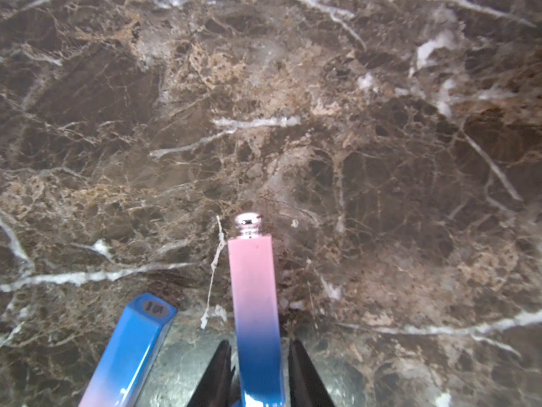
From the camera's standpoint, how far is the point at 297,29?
127 mm

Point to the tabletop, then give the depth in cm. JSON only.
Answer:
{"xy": [394, 159], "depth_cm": 12.6}

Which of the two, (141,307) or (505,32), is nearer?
(141,307)

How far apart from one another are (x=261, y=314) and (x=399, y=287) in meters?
0.075

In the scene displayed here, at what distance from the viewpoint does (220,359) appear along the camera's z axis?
0.256ft

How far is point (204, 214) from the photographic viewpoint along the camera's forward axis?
12.0cm

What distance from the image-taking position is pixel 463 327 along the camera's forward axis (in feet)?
0.405

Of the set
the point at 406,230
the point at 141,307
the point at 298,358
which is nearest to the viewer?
the point at 298,358

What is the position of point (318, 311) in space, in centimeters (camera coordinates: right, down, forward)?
(2.4, 5.2, 12.1)

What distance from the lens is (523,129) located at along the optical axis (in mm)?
130

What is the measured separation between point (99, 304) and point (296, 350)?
4.15 inches

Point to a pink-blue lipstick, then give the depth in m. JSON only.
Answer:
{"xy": [253, 282], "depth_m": 0.101}

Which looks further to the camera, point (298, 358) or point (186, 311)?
point (186, 311)

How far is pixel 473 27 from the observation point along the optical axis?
0.131 meters

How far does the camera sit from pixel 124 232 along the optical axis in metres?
0.118

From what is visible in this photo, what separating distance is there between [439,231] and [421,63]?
8.6cm

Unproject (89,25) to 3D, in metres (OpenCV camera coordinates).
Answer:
(-0.102, -0.093, 0.122)

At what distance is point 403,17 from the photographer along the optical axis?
0.130 m
